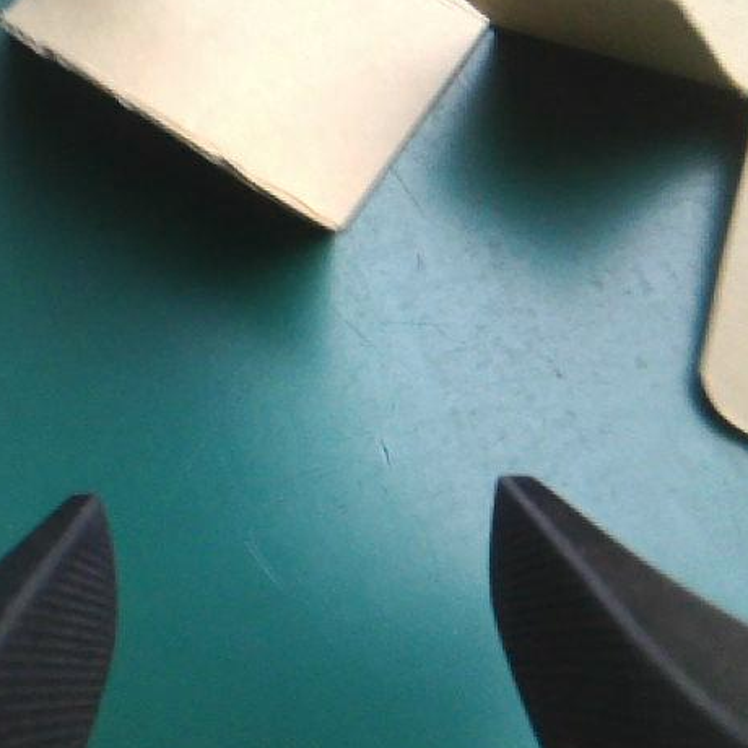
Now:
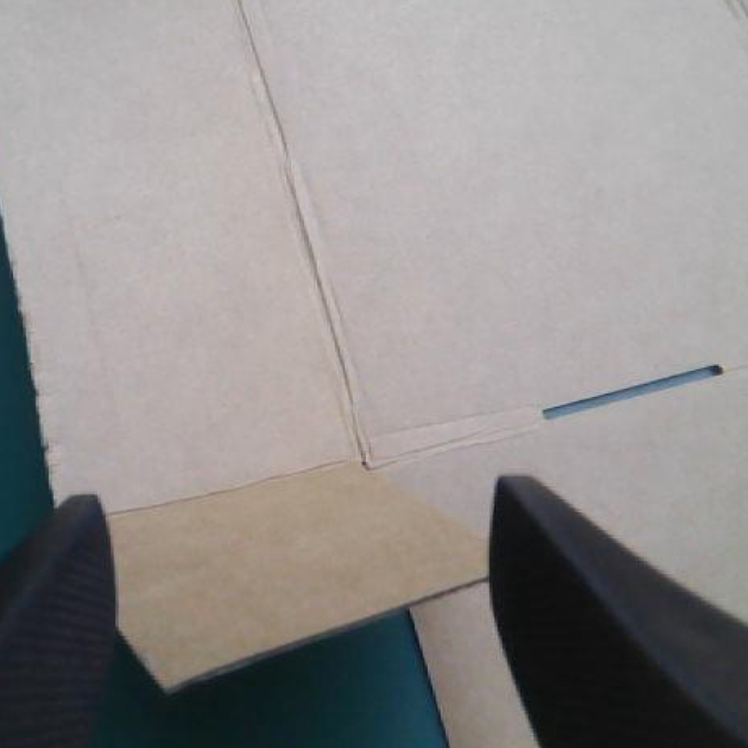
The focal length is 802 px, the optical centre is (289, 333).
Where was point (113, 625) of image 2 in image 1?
on the gripper
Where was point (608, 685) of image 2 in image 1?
on the gripper
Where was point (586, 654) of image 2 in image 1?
on the gripper
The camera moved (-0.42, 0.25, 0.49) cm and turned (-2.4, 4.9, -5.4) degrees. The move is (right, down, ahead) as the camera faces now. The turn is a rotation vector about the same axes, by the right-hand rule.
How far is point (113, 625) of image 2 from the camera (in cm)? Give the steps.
Same point in image 1: it moves with the camera, so can't triangulate
Depth ≈ 11.8 cm
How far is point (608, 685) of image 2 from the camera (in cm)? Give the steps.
Same point in image 1: it moves with the camera, so can't triangulate
Depth ≈ 8.0 cm
